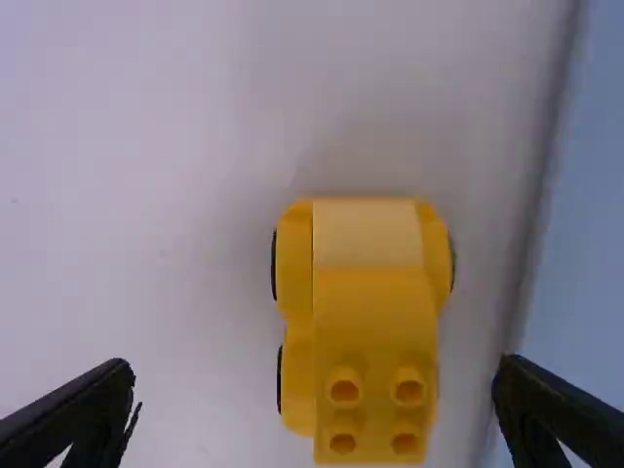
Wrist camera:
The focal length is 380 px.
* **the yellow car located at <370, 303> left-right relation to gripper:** Right.
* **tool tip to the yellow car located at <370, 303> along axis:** 0.009 meters.
